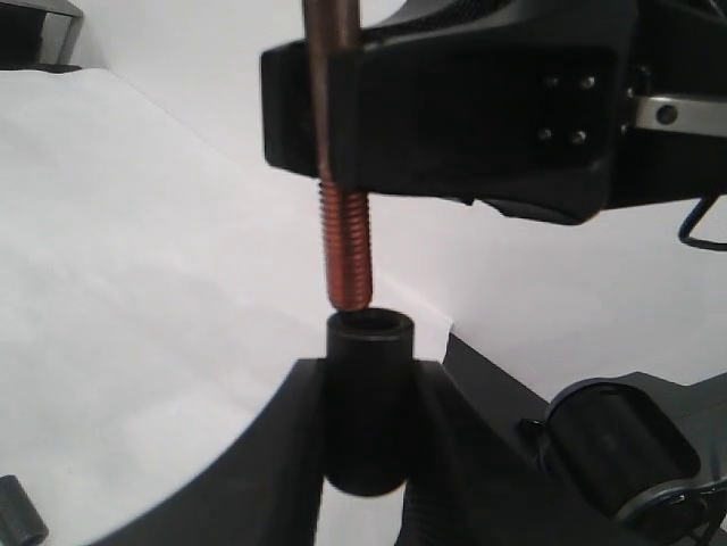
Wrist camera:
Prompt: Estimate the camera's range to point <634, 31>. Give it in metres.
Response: 0.118

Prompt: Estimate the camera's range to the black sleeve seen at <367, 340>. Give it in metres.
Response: 0.101

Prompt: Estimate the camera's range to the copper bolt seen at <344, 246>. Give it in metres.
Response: 0.105

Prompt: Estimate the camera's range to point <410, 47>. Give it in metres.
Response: 0.091

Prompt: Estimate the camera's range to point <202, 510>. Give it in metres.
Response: 0.065

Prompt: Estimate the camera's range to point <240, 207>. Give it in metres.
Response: 0.665

